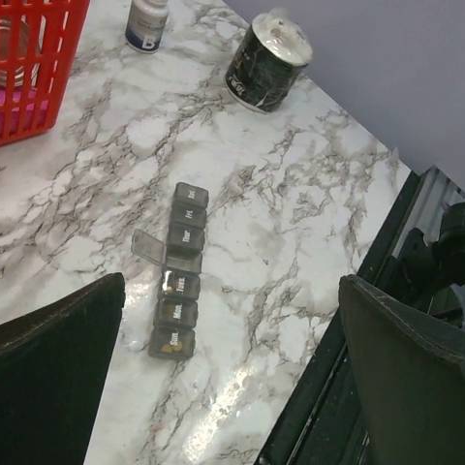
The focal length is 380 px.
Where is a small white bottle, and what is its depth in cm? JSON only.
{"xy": [144, 22], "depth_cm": 52.0}
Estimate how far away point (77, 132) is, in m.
0.440
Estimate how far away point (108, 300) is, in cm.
13.2
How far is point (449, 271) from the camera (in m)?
0.482
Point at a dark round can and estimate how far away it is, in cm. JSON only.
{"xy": [267, 63], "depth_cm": 53.6}
